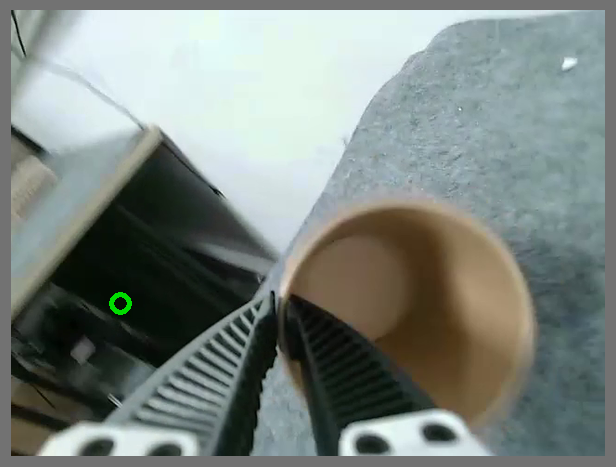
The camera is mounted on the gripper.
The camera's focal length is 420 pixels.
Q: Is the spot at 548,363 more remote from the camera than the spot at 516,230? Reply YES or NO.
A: NO
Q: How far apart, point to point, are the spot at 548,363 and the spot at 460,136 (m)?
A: about 0.157 meters
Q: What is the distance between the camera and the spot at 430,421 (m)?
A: about 0.074 meters
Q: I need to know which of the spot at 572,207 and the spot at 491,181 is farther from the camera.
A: the spot at 491,181
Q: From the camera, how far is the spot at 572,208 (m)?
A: about 0.207 meters
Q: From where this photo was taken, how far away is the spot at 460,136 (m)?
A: about 0.277 meters
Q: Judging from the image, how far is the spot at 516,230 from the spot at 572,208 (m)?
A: about 0.027 meters
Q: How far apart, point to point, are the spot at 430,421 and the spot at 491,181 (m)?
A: about 0.199 meters
